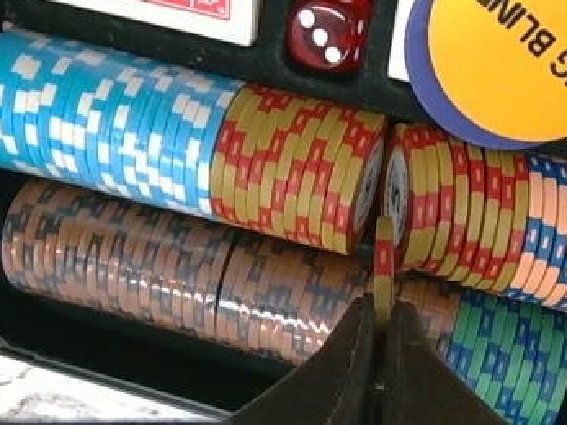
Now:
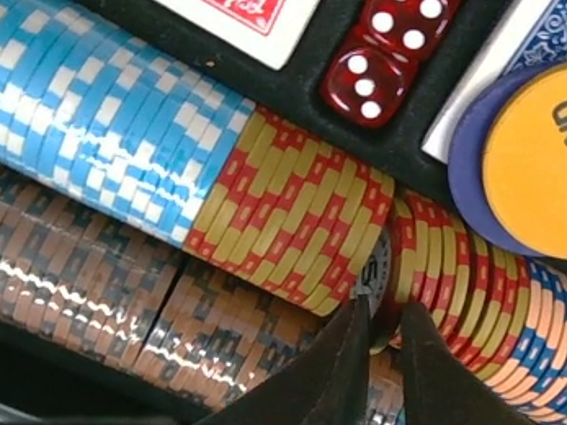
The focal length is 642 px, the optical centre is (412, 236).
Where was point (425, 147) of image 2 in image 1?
[390, 74]
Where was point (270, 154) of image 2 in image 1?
[255, 118]
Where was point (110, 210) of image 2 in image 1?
[151, 199]
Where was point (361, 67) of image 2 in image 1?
[310, 20]
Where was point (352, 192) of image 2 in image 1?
[333, 133]
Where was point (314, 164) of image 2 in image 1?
[296, 117]
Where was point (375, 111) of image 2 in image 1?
[337, 55]
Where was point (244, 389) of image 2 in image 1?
[305, 337]
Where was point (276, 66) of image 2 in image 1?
[247, 42]
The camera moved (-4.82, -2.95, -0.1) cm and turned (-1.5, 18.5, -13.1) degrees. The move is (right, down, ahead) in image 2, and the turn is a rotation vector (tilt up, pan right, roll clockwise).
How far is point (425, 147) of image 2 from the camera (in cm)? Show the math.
Match in image 1: (390, 74)
Lens distortion: small
Without the rotation = (390, 74) rotated by (1.5, -18.5, 13.1) degrees = (217, 21)
Shift in x = 217 - 425 = -208 px
Pixels from centre = 217 - 412 = -195 px
Depth = (focal length * move right - pixels from centre * move ahead) / shift = (642 * (-4.82) - (-195) * (-0.1)) / (-208) = (-3094.44 - 19.5) / (-208) = -3113.94 / (-208) = 15.0 cm
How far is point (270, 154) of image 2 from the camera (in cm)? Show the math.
Match in image 1: (255, 118)
Lens distortion: small
Without the rotation = (255, 118) rotated by (1.5, -18.5, 13.1) degrees = (47, 19)
Shift in x = 47 - 270 = -223 px
Pixels from centre = 47 - 412 = -365 px
Depth = (focal length * move right - pixels from centre * move ahead) / shift = (642 * (-4.82) - (-365) * (-0.1)) / (-223) = (-3094.44 - 36.5) / (-223) = -3130.94 / (-223) = 14.0 cm
